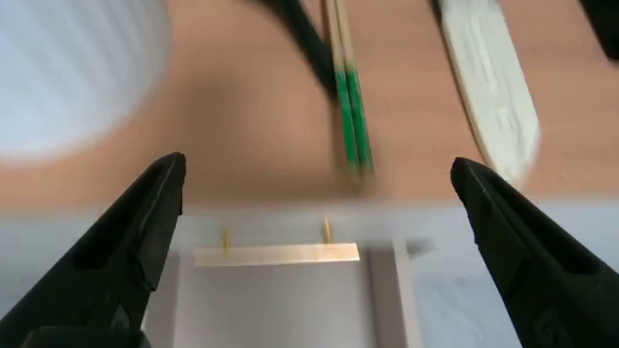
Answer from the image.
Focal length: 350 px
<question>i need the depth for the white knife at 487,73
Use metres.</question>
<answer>0.267 m</answer>
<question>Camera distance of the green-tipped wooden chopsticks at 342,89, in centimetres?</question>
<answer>25.2 cm</answer>
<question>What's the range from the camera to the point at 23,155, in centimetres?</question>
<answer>21.4 cm</answer>
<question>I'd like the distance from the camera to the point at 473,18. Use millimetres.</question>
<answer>289 mm</answer>
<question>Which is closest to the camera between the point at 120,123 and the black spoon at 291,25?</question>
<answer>The point at 120,123</answer>
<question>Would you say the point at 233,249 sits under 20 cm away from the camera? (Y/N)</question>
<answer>N</answer>
